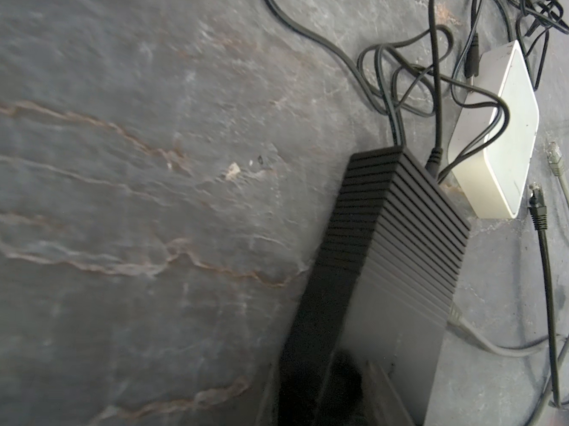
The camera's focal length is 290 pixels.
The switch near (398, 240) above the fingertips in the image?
Yes.
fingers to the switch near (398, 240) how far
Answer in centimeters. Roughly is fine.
About 6 cm.
